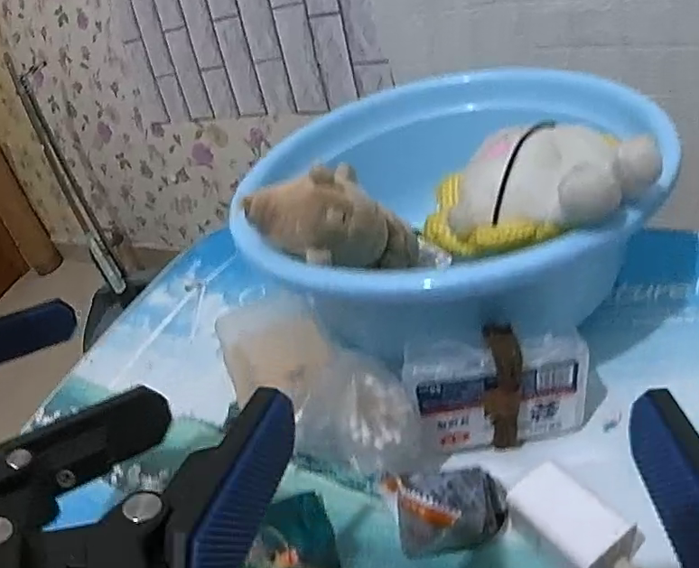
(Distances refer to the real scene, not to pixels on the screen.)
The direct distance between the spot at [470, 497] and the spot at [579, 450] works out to 0.07m.
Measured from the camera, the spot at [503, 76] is 0.37m away.
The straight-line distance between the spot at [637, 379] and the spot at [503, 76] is 0.24m.
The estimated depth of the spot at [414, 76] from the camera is 0.86m.
